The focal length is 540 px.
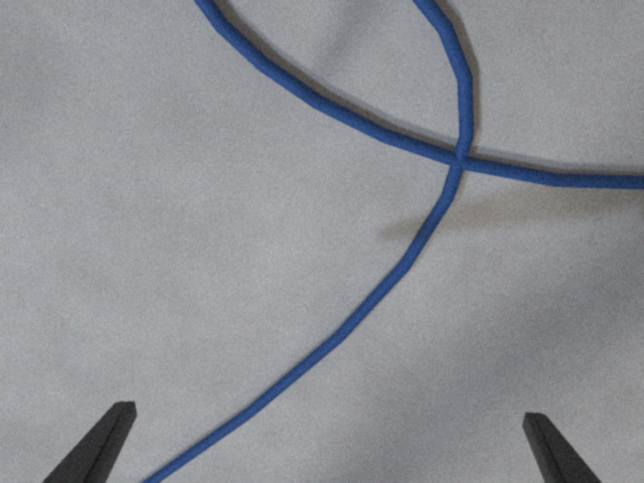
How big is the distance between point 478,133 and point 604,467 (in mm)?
189

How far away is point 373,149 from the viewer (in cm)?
19.2

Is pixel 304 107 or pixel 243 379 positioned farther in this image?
pixel 243 379

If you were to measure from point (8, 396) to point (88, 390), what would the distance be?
3.6cm

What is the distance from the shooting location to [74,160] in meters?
0.192

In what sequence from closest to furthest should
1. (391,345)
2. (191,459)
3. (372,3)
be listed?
(372,3) → (391,345) → (191,459)

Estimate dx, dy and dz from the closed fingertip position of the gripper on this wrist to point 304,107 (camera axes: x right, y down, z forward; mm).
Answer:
(-8, -91, 44)

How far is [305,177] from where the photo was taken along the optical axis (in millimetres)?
196

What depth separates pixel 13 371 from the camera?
0.234 metres

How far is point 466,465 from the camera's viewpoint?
0.264 metres

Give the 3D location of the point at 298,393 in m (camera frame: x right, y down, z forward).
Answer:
(-0.011, 0.069, 0.242)

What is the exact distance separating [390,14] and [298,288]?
0.107 m

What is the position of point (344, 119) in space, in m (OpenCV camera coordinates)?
(0.008, -0.041, 0.182)

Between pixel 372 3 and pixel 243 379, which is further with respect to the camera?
pixel 243 379

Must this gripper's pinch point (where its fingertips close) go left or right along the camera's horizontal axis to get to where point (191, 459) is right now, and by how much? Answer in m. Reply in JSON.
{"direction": "left", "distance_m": 0.063}

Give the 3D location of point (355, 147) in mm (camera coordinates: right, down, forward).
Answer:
(12, -34, 191)

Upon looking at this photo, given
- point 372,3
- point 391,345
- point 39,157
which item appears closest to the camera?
point 372,3

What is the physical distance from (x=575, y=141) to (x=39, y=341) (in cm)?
22.7

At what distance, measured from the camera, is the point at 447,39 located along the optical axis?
0.171 metres

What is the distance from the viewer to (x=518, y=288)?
0.219 metres

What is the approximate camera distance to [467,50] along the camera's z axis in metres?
0.177

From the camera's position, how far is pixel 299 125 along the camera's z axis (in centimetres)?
18.8

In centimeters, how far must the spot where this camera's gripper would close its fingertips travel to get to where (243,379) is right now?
10.5

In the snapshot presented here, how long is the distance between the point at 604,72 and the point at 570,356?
121 mm

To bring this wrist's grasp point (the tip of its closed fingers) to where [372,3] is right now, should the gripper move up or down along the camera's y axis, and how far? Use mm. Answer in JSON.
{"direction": "up", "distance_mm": 121}

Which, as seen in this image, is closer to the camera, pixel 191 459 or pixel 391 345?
pixel 391 345

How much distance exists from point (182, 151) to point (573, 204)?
14.6cm
